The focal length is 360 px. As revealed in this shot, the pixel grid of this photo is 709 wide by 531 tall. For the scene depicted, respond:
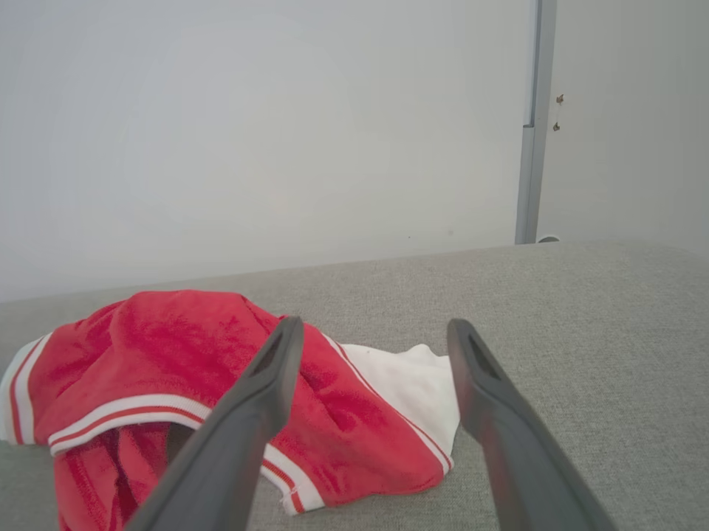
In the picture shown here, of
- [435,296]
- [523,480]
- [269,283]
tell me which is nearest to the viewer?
[523,480]

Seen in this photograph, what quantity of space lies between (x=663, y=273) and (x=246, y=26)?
0.53m

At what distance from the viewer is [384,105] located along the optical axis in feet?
1.62

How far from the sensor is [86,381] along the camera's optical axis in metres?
0.21

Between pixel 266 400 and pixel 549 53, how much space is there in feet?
1.91

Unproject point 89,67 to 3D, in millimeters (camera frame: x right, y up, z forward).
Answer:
(-345, 258, 476)

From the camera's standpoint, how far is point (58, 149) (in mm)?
527

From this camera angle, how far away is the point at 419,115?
498 mm

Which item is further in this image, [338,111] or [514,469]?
[338,111]

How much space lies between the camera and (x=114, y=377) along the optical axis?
206 millimetres

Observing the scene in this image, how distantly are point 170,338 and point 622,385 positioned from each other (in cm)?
27.9

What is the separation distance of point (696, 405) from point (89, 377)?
1.143 ft

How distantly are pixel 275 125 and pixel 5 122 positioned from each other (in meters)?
0.38

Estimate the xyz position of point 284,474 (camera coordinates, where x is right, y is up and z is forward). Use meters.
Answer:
(-0.037, -0.111, 0.193)

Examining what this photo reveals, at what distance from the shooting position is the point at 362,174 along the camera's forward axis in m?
0.54

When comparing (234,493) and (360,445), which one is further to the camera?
(360,445)

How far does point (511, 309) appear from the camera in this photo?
0.29 meters

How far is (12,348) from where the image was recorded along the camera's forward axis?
0.37m

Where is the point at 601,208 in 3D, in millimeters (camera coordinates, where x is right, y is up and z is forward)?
(411, 95, 586)

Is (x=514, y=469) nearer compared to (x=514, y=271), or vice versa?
(x=514, y=469)

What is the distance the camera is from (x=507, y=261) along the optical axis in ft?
1.19

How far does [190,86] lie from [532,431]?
0.56m

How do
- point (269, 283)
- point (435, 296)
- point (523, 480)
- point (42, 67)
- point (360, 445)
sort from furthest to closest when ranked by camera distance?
point (42, 67)
point (269, 283)
point (435, 296)
point (360, 445)
point (523, 480)
